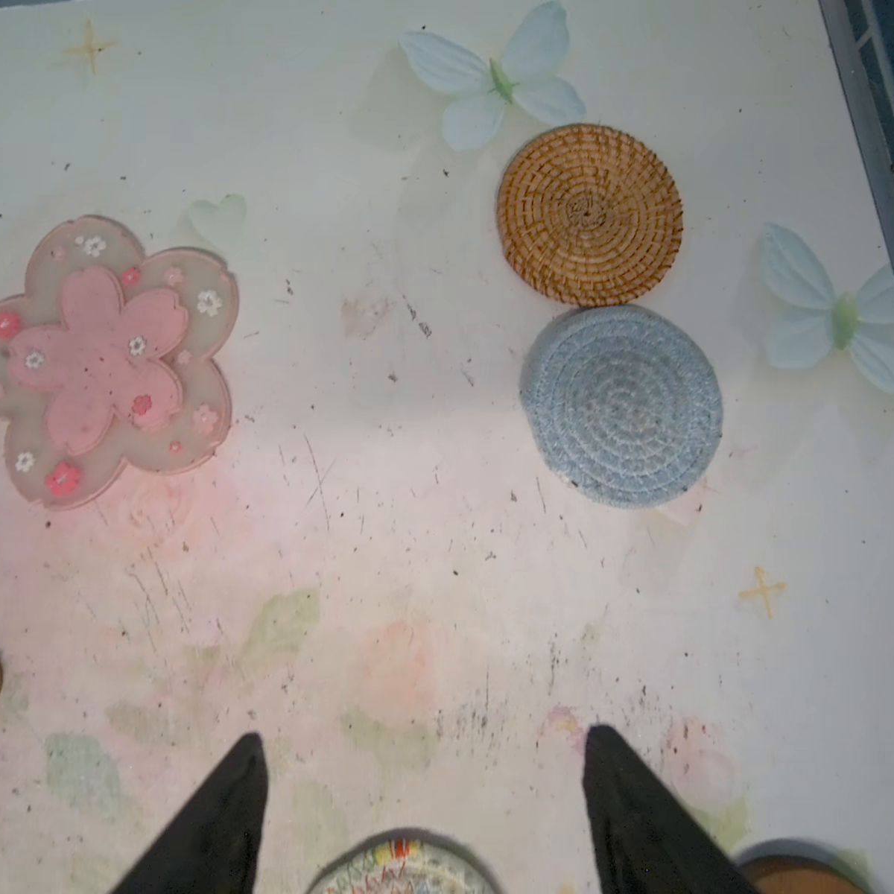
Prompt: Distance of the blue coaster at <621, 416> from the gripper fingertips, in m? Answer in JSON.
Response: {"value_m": 0.231}

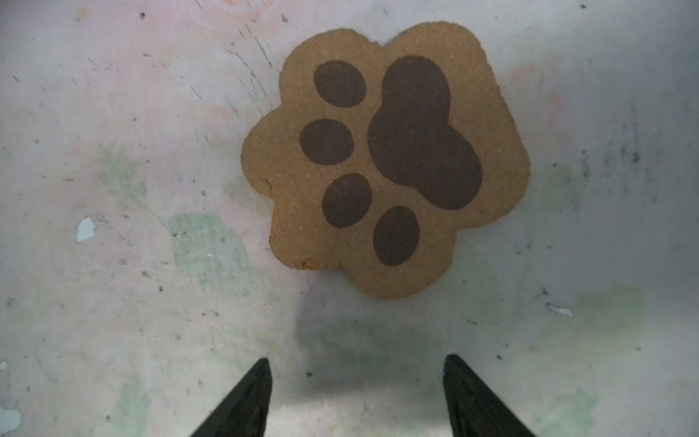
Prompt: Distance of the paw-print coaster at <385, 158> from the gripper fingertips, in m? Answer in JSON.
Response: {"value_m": 0.084}

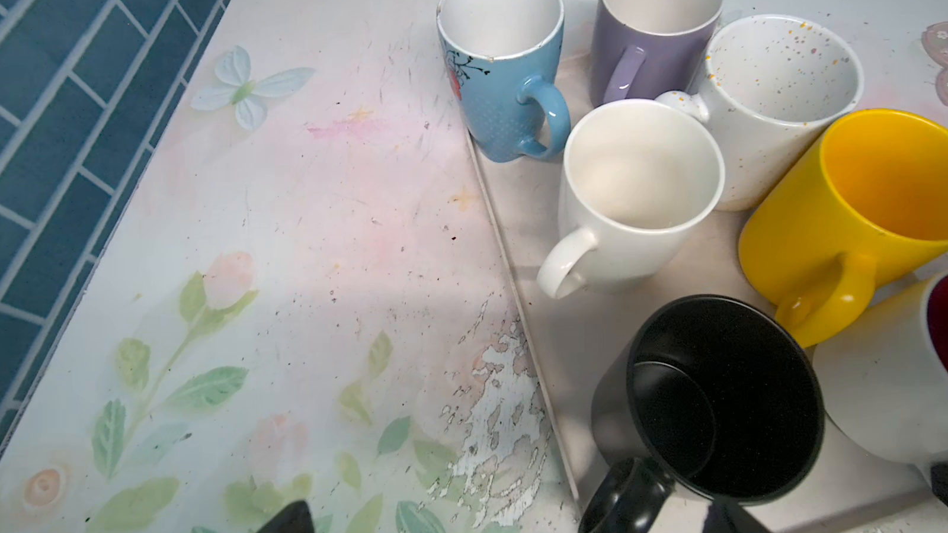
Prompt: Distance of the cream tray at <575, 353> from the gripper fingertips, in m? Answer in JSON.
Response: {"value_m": 0.187}

